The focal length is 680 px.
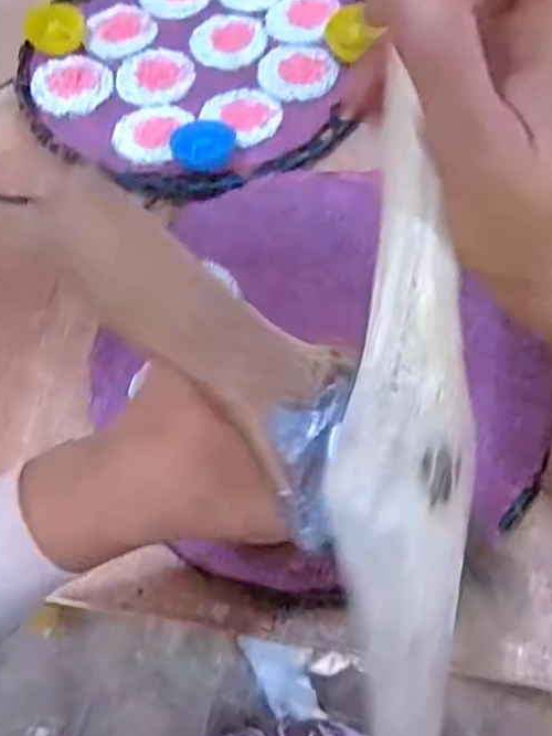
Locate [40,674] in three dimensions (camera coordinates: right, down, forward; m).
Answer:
(-0.431, 0.560, 1.268)

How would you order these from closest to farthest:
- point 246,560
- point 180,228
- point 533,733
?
point 246,560
point 180,228
point 533,733

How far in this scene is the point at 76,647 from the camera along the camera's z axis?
1282 millimetres

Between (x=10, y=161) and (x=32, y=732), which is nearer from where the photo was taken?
(x=10, y=161)

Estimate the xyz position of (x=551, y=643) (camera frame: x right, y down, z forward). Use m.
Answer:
(0.179, 0.179, 0.452)

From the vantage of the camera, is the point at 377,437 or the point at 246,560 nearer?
the point at 377,437

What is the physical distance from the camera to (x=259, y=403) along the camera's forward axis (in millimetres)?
206

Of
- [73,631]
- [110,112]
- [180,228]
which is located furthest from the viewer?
[73,631]

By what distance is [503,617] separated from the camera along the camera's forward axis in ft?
1.503

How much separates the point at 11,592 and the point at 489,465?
336 millimetres

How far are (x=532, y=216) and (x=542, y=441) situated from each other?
32.8 centimetres

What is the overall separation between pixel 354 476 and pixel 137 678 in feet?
3.949

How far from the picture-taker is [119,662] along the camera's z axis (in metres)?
1.267

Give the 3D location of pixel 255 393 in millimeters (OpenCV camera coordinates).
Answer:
(-6, 7, 205)

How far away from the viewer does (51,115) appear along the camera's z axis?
0.651 m

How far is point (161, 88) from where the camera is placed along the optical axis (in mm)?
669

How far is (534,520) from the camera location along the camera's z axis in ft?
1.578

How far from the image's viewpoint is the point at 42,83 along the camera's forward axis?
26.22 inches

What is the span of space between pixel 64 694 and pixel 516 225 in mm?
1314

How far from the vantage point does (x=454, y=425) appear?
0.222 m

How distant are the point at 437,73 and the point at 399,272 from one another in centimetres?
6.0

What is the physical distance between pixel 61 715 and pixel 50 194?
102.4cm

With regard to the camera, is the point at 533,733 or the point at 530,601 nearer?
the point at 530,601
